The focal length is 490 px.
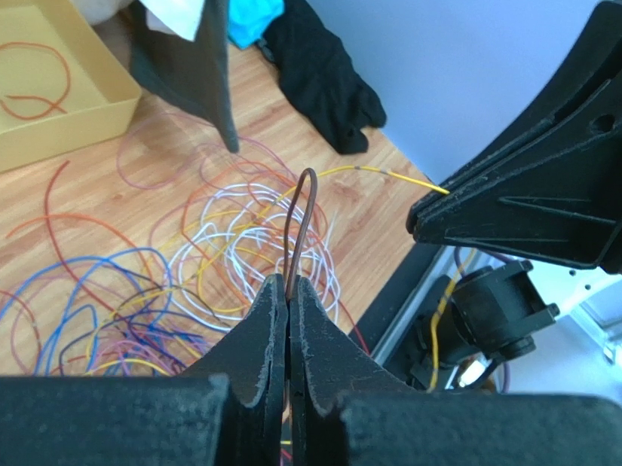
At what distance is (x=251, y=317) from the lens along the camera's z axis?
106 mm

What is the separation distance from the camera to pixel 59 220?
1.396 feet

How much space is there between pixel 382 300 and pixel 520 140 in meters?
0.393

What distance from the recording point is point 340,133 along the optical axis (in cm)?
68.1

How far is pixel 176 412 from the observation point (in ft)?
0.103

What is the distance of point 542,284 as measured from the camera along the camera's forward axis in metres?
0.464

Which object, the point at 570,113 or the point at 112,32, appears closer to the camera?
the point at 570,113

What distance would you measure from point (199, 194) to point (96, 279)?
14.7 centimetres

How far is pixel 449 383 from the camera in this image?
1.803ft

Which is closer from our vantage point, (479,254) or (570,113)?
(570,113)

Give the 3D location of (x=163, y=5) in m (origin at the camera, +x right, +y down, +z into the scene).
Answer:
(-0.101, -0.156, 0.328)

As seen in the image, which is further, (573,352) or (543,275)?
(573,352)

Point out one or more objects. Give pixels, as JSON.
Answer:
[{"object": "brown cable", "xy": [302, 219]}]

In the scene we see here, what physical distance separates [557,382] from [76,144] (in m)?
0.652

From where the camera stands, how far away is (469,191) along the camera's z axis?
203mm

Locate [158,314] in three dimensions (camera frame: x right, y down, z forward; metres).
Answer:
(-0.135, 0.072, 0.427)

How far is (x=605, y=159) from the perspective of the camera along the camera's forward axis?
7.79 inches

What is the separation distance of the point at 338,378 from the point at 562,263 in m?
0.177
